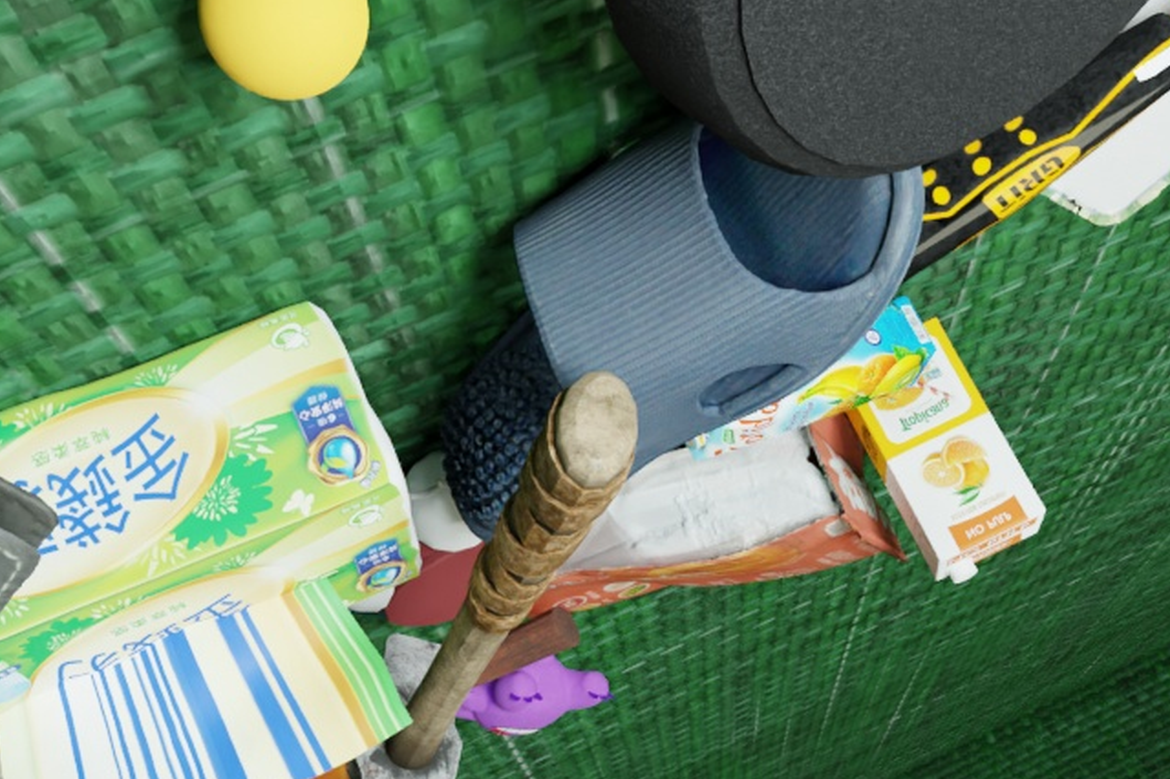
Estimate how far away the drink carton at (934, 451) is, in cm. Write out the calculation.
Edges: (924, 326), (1039, 529)
Actual span ≈ 11.9 cm
Span in pixels = √((1039 − 924)² + (529 − 326)²) = 233 px
Focal length ≈ 1680 px
Distance = focal length × actual span ÷ span in pixels = 1680 × 11.9 ÷ 233 = 85.8 cm
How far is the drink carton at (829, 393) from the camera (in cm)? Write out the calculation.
Edges: (696, 459), (915, 308)
Actual span ≈ 12.5 cm
Span in pixels = √((915 − 696)² + (459 − 308)²) = 266 px
Distance = focal length × actual span ÷ span in pixels = 1680 × 12.5 ÷ 266 = 78.9 cm
